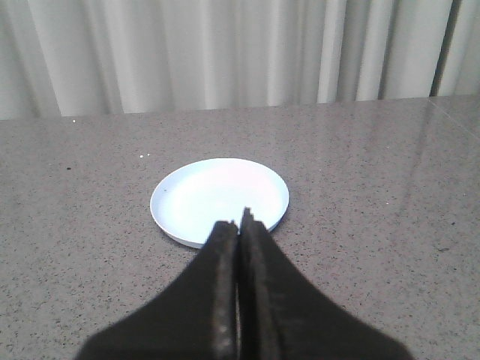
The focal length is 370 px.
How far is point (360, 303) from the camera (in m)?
0.367
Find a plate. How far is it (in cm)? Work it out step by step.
Position in the image: (211, 190)
Endpoints: (152, 215), (285, 183)
Span in pixels = sqrt((285 - 152)^2 + (215 - 183)^2) = 137 px
Physical span ≈ 18.2 cm
Depth = focal length * physical span / span in pixels = 370 * 18.2 / 137 = 49.2 cm
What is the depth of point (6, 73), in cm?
73.2
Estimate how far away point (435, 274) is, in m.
0.392
